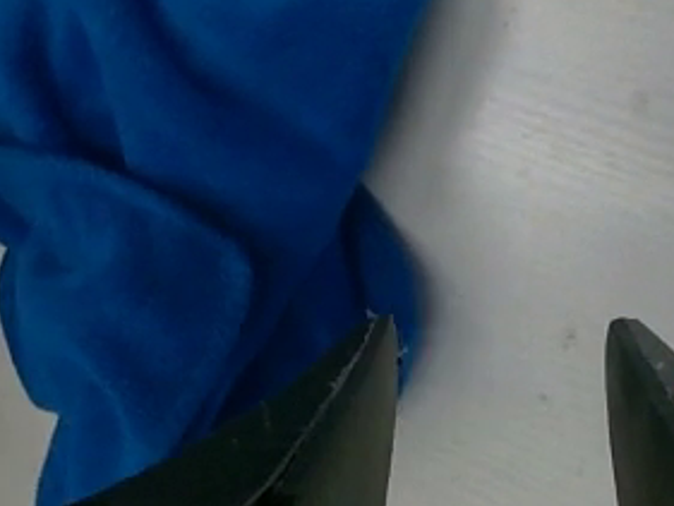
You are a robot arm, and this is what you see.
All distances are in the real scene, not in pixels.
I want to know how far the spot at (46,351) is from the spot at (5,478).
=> 216 mm.
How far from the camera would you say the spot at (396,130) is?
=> 255 mm.
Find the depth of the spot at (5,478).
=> 443 mm.
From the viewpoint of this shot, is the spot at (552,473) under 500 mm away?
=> Yes.
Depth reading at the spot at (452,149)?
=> 245 mm.
